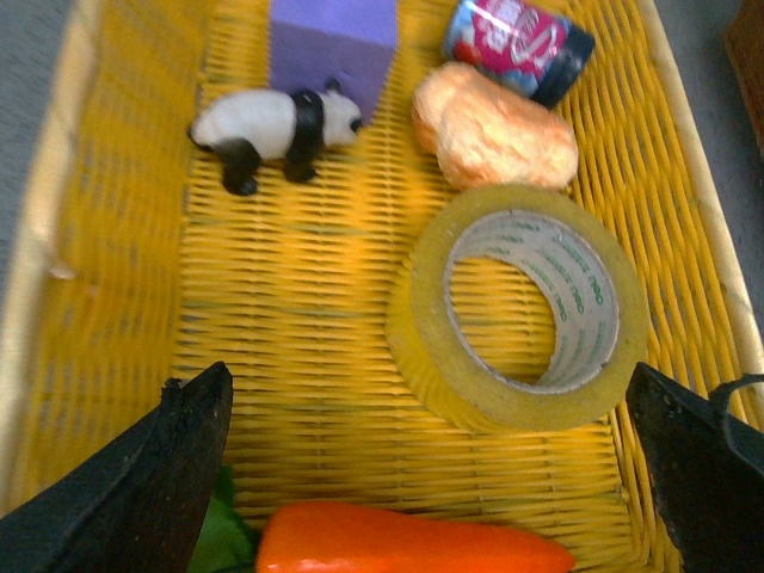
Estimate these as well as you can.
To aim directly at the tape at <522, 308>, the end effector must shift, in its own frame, down.
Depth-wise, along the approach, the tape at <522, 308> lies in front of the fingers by 5.5 inches.
